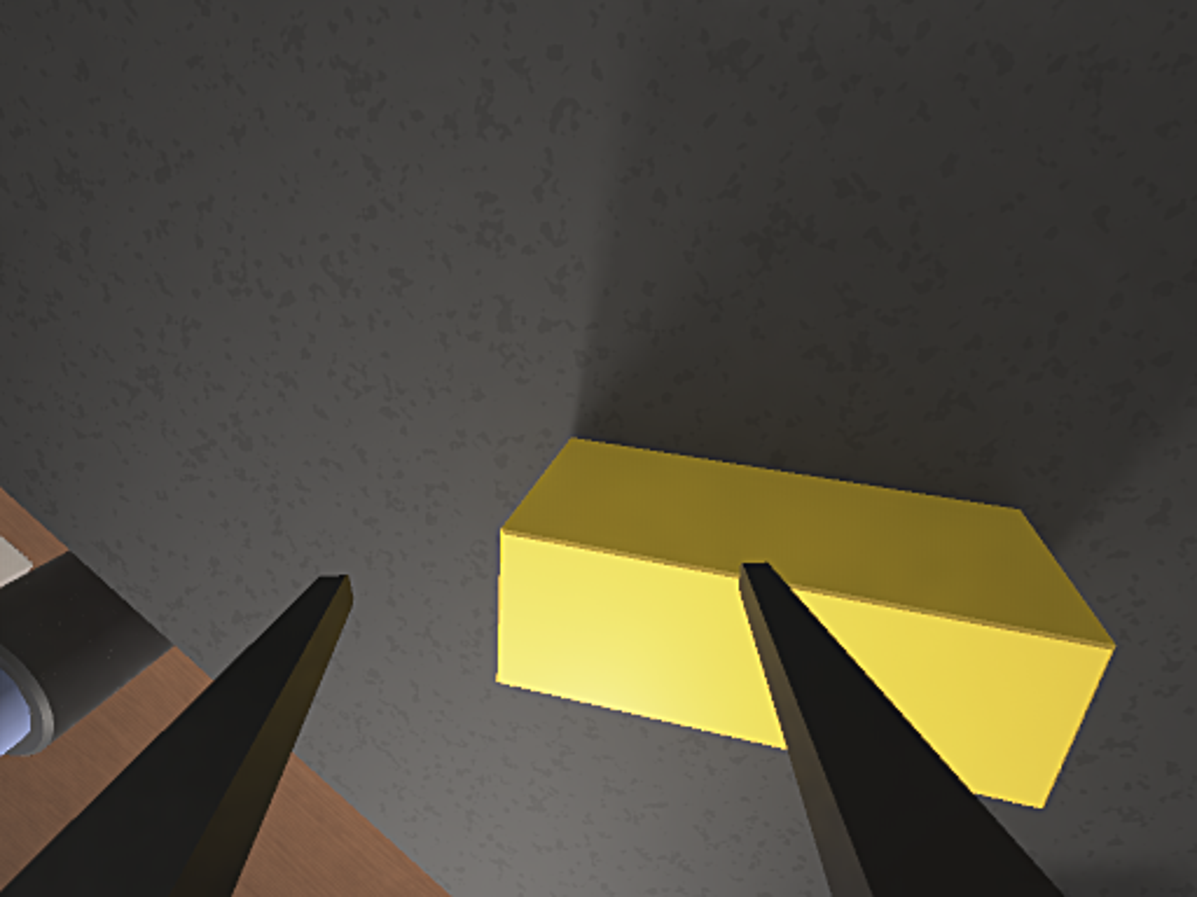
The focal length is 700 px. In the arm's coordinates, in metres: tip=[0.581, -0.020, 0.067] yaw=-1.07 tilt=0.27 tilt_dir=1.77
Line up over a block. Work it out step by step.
Block: pixel (859, 554)
Going straight down, the gripper lands at: (640, 412)
Offset right in the picture ≈ 0.073 m
Offset up in the picture ≈ -0.021 m
Picture right, in the arm's axes = (cos(yaw), sin(yaw)) = (cos(-1.07), sin(-1.07)) = (0.480, -0.877)
Picture up, in the arm's axes = (-sin(yaw), cos(yaw)) = (0.877, 0.480)
Move = offset right * picture right + offset up * picture up = 0.073 * (0.480, -0.877) + (-0.021) * (0.877, 0.480) = (0.017, -0.074) m
Target = tip + move = (0.581, -0.020) + (0.017, -0.074) = (0.598, -0.094) m
Distance to move = sqrt(0.017^2 + (-0.074)^2) = 0.076 m
Lined up already (within 0.02 m)? 0.076 >= 0.02, so no
